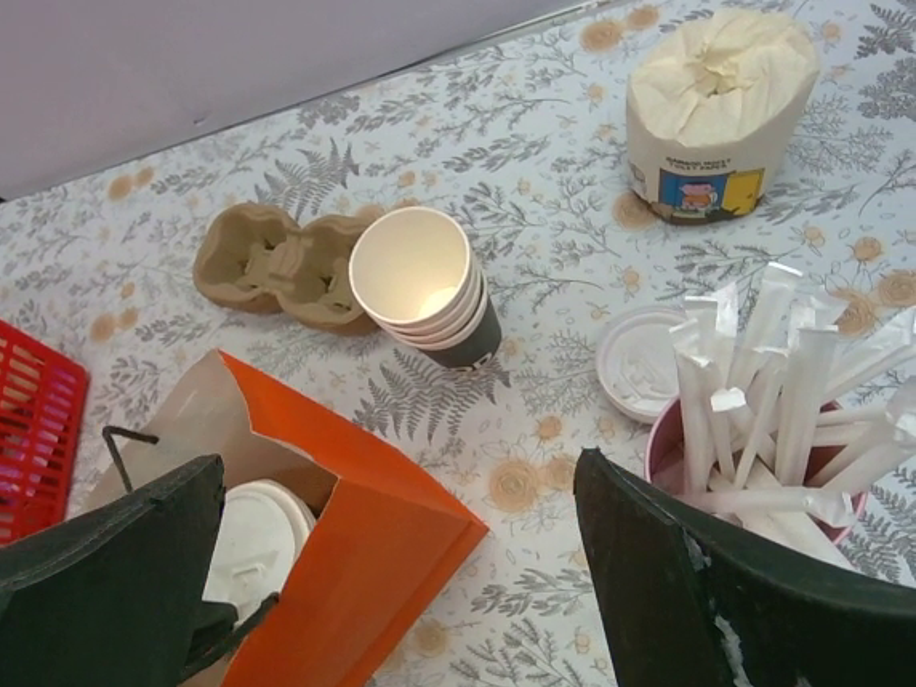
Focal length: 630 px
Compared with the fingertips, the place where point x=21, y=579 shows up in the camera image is lower.
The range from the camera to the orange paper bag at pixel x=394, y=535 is 36.4 cm.
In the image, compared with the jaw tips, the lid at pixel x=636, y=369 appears higher.
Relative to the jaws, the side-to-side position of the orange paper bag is 0.4 cm left.
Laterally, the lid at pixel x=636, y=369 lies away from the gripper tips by 18.0 cm right.
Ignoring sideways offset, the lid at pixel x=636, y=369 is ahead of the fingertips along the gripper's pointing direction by 24.6 cm.
